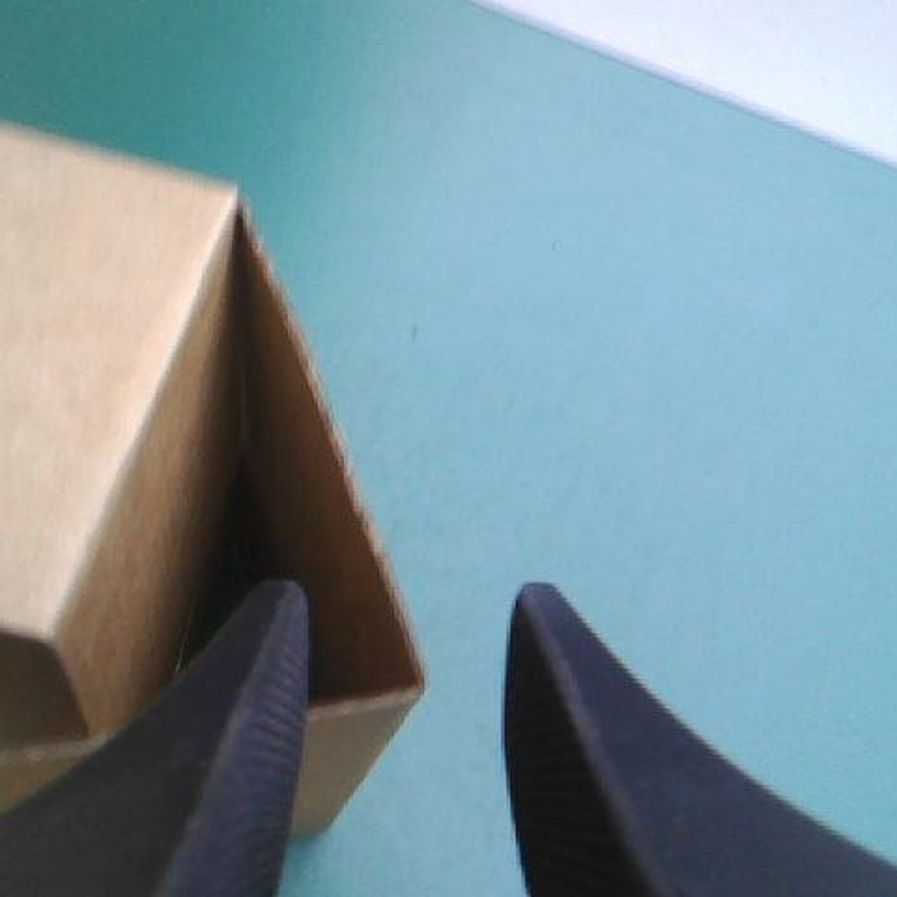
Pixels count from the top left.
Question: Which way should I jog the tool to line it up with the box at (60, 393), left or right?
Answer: left

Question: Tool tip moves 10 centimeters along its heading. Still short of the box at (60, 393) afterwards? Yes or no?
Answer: no

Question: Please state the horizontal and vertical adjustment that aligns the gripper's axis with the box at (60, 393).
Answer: left: 5.8 centimeters, then up: 2.0 centimeters

